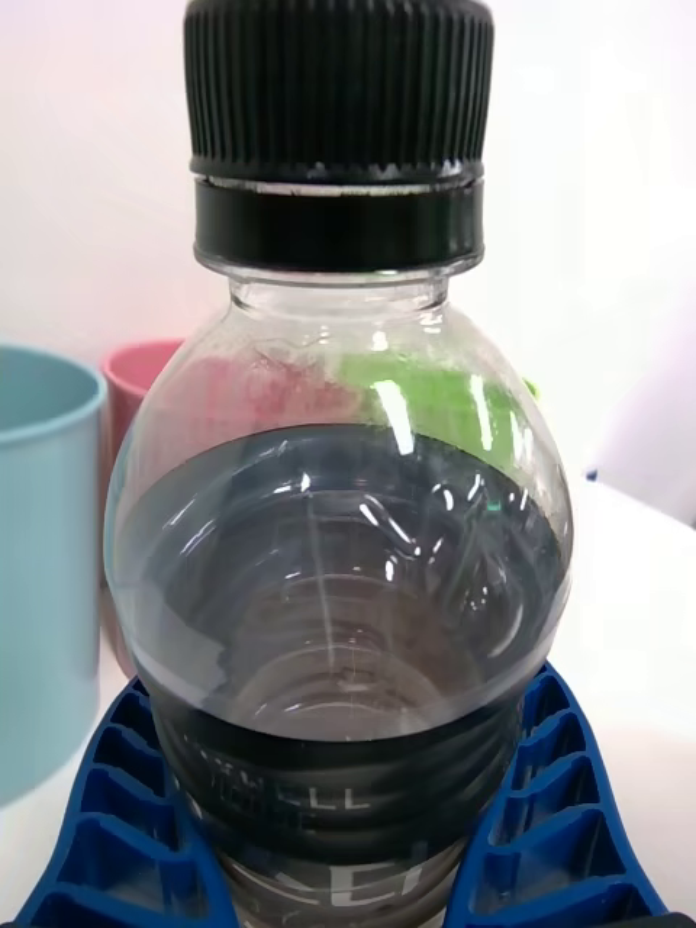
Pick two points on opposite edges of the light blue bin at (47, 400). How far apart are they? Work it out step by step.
Physical size ≈ 24.5 cm
Opposite edges: (52, 355), (52, 770)
Apparent size = 770 - 355 = 415 px
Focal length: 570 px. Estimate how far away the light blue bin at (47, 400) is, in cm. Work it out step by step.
Depth = focal length × physical size / apparent size = 570 × 24.5 / 415 = 33.7 cm
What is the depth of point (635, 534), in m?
0.768
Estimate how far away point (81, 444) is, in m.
0.275
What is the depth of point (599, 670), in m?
0.498
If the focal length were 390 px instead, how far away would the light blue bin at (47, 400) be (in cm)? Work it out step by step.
Depth = focal length × physical size / apparent size = 390 × 24.5 / 415 = 23.0 cm
